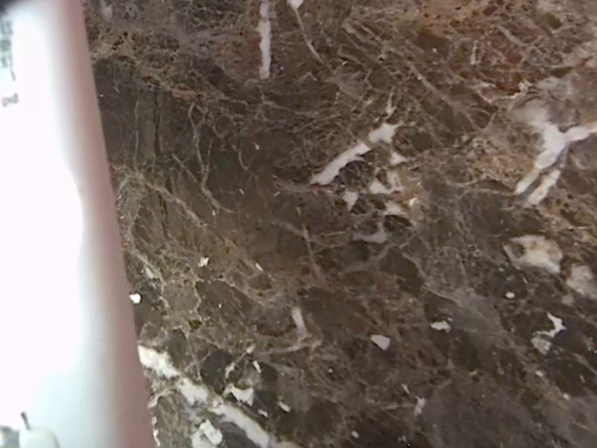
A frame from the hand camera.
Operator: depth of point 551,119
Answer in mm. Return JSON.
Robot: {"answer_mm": 243}
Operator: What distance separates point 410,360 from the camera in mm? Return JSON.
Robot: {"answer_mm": 216}
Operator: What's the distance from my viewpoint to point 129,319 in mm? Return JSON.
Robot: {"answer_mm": 91}
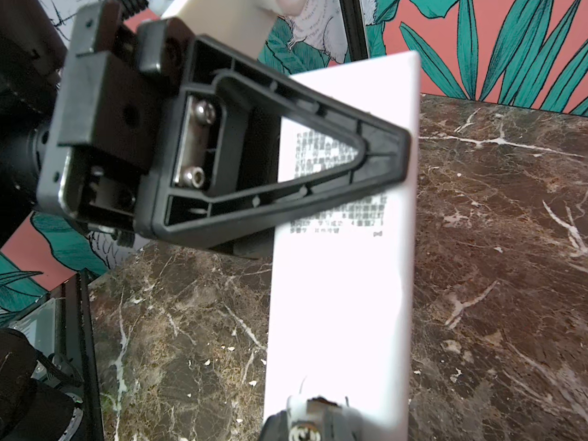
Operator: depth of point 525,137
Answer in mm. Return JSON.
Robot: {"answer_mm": 440}
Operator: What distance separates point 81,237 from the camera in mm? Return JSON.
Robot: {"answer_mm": 592}
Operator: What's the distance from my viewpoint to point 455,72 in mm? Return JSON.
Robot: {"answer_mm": 595}
